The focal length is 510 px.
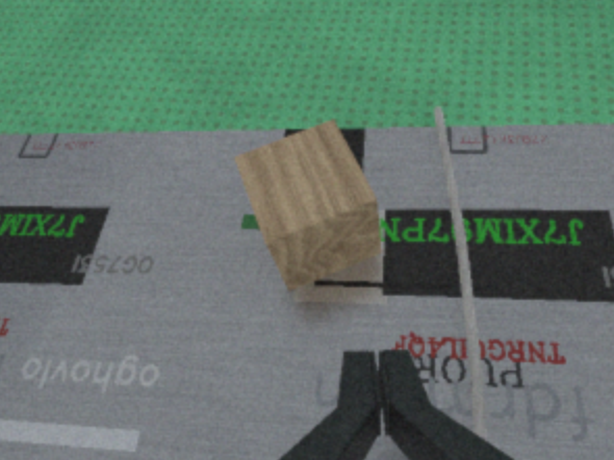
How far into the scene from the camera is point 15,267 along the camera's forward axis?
0.842ft

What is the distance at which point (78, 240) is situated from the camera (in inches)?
10.19

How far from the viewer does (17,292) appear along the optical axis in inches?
9.81

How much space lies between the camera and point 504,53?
0.907ft

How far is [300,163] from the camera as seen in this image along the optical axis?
20.3 cm

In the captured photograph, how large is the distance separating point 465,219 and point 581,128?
0.258 ft

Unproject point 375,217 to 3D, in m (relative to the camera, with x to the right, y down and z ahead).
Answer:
(0.027, -0.005, 0.200)

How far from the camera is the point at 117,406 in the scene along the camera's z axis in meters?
0.21

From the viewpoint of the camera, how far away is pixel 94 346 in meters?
0.23

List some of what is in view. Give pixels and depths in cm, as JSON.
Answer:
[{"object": "cube", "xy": [311, 205], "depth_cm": 19.3}]

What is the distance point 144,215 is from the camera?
0.26 m

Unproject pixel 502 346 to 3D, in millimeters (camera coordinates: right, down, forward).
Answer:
(77, 45, 199)
